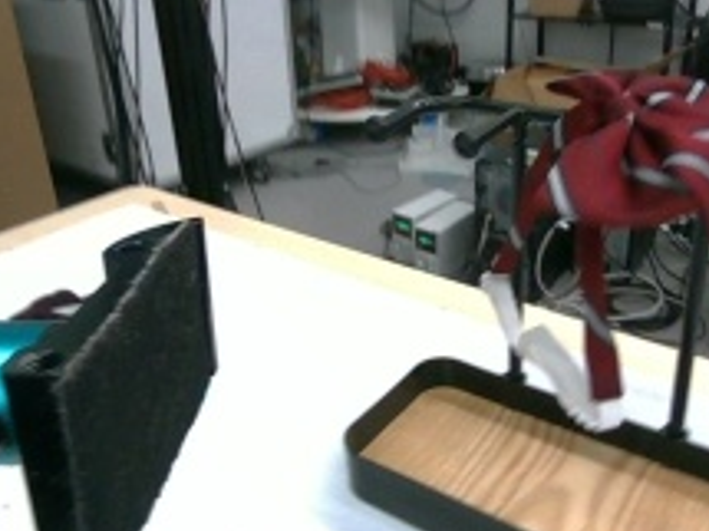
Please tell me whether pixel x=694, y=166 or pixel x=657, y=493 is farther from the camera. Reply in plain English. The farther one is pixel x=657, y=493.
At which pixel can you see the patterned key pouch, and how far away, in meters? This image doesn't seem to have a patterned key pouch in it.
